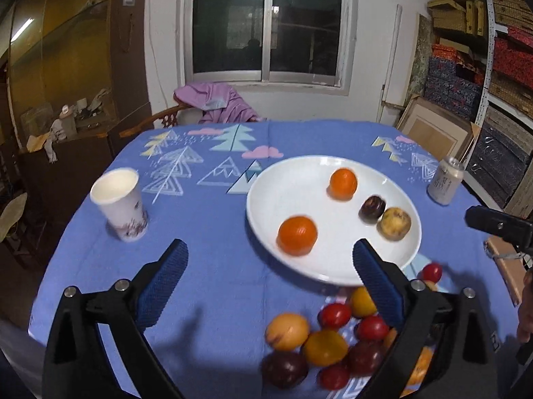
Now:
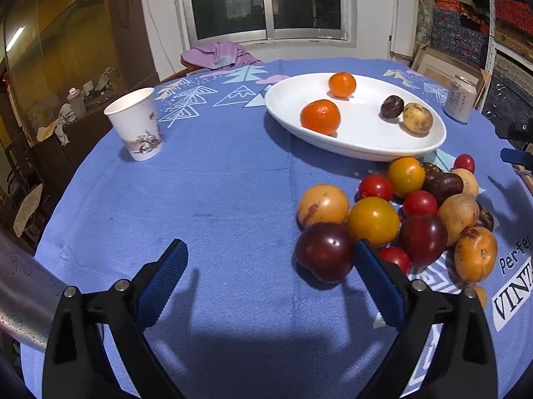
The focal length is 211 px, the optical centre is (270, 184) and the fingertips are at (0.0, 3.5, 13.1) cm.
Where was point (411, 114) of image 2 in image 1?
[389, 222]
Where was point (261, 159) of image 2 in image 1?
[239, 271]
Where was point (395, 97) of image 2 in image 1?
[377, 199]
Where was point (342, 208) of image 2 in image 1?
[302, 336]
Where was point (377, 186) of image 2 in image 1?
[336, 313]
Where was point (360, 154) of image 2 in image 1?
[327, 282]
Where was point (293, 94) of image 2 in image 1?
[276, 192]
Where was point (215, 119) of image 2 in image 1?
[198, 202]
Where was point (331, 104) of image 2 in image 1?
[309, 223]
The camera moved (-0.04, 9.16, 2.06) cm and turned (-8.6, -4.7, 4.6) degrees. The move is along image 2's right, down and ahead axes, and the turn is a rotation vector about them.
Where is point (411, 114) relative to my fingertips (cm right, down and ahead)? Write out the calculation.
Match in image 1: (389, 222)
Lens distortion: too large to triangulate
Depth by eye ≈ 21.7 cm
Right of the camera ≈ 18.2 cm
Down from the camera ≈ -9.1 cm
From the fingertips = (right, down, depth) − fingertips = (18.2, -9.1, 21.7) − (0.0, 3.5, 13.1) = (18.2, -12.6, 8.6) cm
Would closing now pinch that exact spot? no
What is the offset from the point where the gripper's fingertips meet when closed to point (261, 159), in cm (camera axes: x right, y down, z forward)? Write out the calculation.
Match in image 1: (239, 271)
Lens distortion: small
Corrected for the turn = (239, 271) rotated by (8.6, 4.7, -4.6) degrees = (263, 237)
Disparity in y = 237 − 159 = 78 px
Pixels from centre = 237 − 184 = 53 px
Depth = (focal length × move down − pixels from centre × move ahead) / disparity = (211 × 9.16 − 53 × 2.06) / 78 = (1932.76 − 109.18) / 78 = 1823.58 / 78 = 23.4 cm
Right of the camera = (x − centre x) × depth / focal length = (261 − 270) × 23.4 / 211 = -1.0 cm
Down from the camera = (y − centre y) × depth / focal length = (159 − 184) × 23.4 / 211 = -2.8 cm
From the fingertips = (right, down, depth) − fingertips = (-1.0, -2.8, 23.4) − (0.0, 3.5, 13.1) = (-1.0, -6.3, 10.3) cm
Would closing now pinch that exact spot? no
